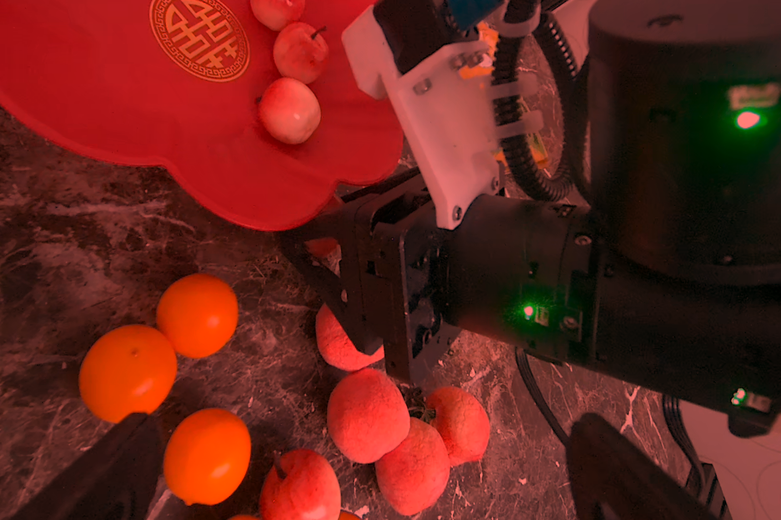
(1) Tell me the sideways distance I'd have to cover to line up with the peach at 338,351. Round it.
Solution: 1 cm to the left
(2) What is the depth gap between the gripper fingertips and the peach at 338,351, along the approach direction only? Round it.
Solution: 10 cm
